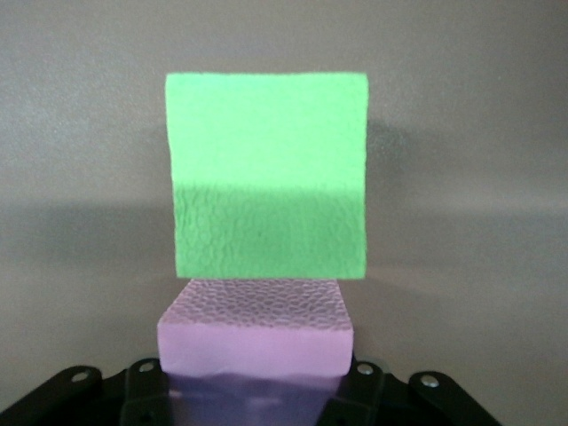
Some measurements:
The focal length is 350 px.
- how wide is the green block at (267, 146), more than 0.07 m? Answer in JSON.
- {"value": false}
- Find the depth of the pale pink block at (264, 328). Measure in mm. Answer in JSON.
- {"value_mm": 105}
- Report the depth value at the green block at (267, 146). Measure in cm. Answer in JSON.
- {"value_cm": 9.2}
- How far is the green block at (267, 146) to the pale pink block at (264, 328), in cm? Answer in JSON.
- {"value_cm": 5.4}
